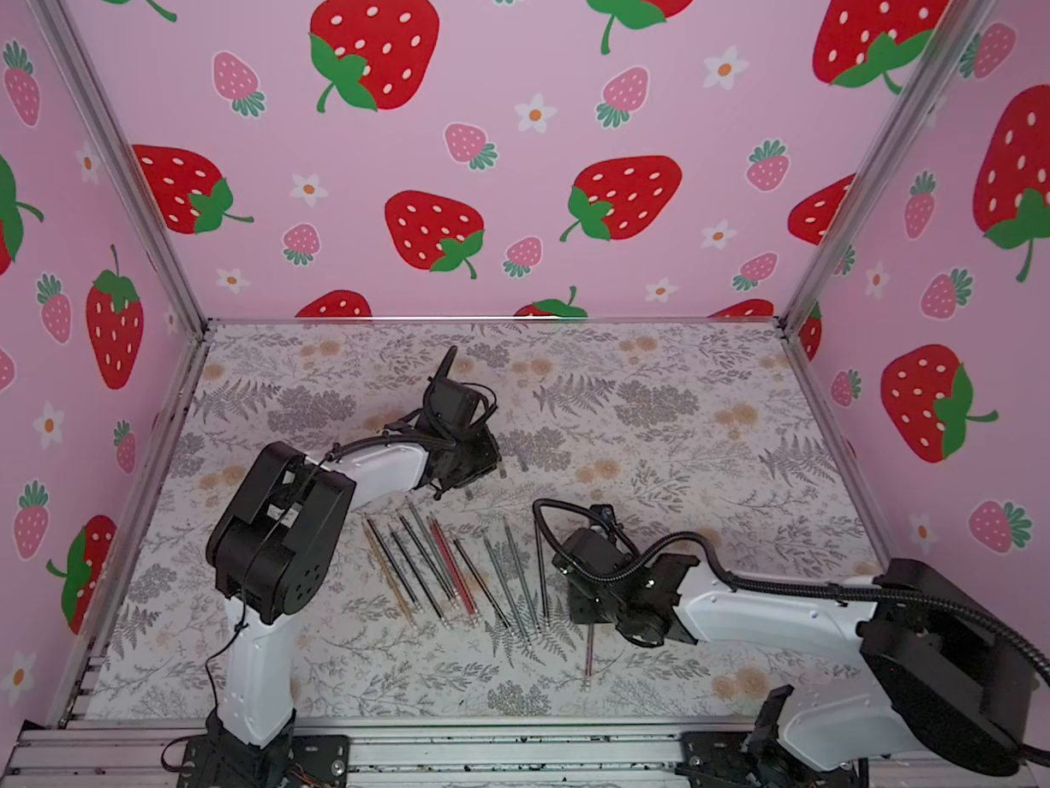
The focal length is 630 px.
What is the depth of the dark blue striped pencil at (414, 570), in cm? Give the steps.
Opposite edges: (387, 522), (442, 617)
Real size ~ 16.5 cm
Size in pixels = sqrt((442 - 387)**2 + (617 - 522)**2) = 110 px
Depth = focal length * real size / size in pixels = 630 * 16.5 / 110 = 94.5 cm
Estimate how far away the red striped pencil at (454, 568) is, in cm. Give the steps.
Opposite edges: (432, 518), (477, 618)
Real size ~ 16.3 cm
Size in pixels = sqrt((477 - 432)**2 + (618 - 518)**2) = 110 px
Depth = focal length * real size / size in pixels = 630 * 16.3 / 110 = 93.4 cm
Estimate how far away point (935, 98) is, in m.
0.900
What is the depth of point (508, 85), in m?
0.926
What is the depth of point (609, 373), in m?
1.168
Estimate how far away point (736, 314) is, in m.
1.269
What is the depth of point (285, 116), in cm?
95.8
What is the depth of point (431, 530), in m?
0.960
